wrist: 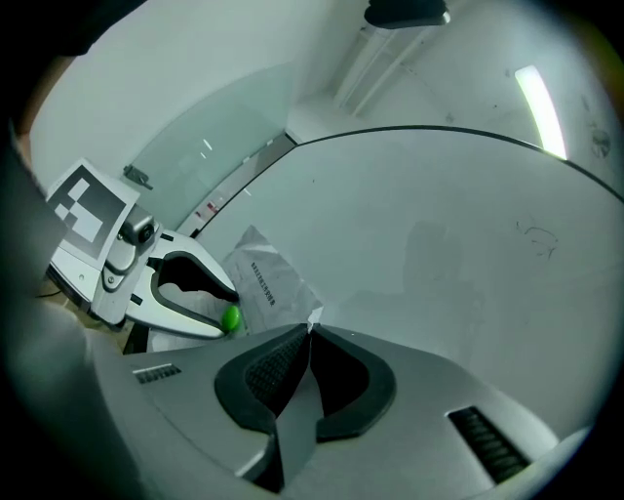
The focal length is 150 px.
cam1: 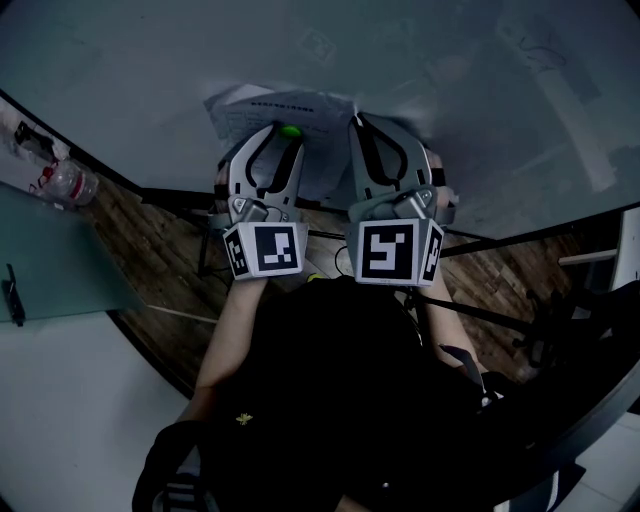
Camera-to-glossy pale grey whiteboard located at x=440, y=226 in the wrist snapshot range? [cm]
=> 10.3 cm
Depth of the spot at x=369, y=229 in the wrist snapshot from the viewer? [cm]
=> 13.8 cm
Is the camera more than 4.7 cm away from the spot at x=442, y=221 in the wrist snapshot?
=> yes
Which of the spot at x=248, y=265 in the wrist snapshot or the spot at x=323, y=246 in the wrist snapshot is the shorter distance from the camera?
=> the spot at x=323, y=246 in the wrist snapshot
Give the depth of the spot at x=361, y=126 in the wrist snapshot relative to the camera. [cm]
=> 175.8 cm
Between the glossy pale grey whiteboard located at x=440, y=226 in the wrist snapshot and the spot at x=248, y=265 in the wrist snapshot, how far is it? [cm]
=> 22.2 cm
